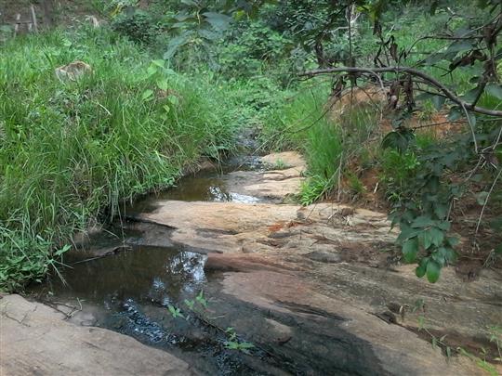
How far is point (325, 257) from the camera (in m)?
3.01
